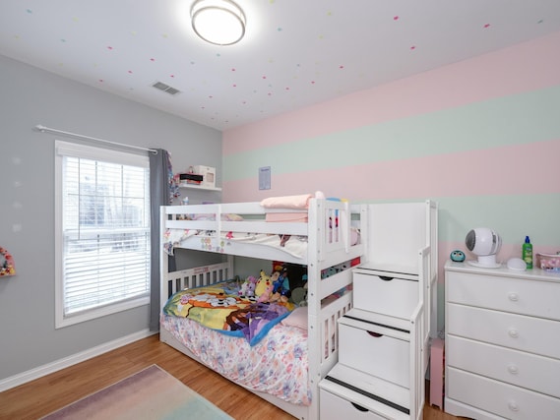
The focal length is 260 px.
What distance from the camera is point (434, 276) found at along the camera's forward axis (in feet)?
7.04

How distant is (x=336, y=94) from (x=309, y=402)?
8.53 feet

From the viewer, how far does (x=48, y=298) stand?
7.05ft

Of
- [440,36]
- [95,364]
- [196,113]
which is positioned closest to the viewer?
[440,36]

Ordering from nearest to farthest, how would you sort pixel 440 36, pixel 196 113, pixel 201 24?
pixel 201 24, pixel 440 36, pixel 196 113

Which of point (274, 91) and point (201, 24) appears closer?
point (201, 24)

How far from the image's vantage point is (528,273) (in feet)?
5.40

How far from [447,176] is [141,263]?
304 centimetres

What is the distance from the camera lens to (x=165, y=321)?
2666 millimetres

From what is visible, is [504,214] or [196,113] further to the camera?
[196,113]

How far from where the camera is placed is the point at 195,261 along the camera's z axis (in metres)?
3.27

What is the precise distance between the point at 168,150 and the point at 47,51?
1.32m

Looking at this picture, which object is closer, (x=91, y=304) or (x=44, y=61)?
(x=44, y=61)

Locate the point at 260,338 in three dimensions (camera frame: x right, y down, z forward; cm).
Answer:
(-15, 94, 192)

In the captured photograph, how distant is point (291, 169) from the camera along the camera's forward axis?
3.07 meters

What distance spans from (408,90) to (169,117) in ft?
8.25

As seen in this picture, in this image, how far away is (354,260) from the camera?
89.6 inches

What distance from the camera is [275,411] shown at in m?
1.82

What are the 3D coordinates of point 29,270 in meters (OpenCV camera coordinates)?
(-2.04, 0.49, 2.04)

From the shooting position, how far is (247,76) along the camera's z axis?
227cm

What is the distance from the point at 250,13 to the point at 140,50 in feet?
2.98

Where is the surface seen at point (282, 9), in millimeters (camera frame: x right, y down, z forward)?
(13, -1178, 1548)

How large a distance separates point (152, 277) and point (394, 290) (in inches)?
92.8
